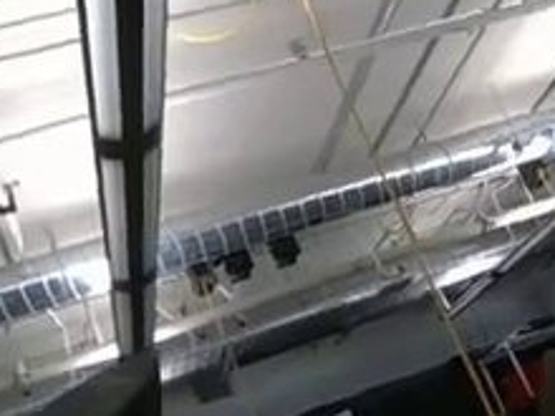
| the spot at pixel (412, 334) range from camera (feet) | 16.7 |
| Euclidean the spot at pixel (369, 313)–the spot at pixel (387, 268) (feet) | 1.0 |
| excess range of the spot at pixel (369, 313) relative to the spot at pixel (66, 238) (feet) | 2.9 |
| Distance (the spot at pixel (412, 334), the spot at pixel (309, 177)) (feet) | 4.0 |
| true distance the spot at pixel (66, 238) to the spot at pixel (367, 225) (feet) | 6.3 |
